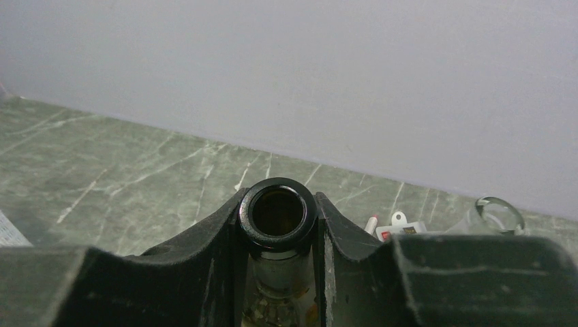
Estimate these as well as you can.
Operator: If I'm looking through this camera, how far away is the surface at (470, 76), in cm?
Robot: 37.9
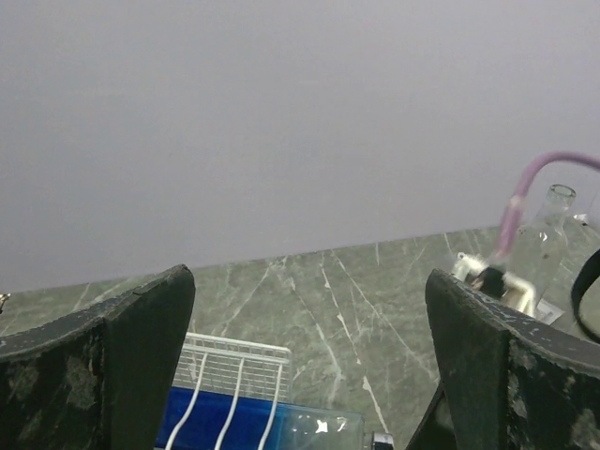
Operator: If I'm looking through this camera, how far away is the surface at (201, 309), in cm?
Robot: 64.6
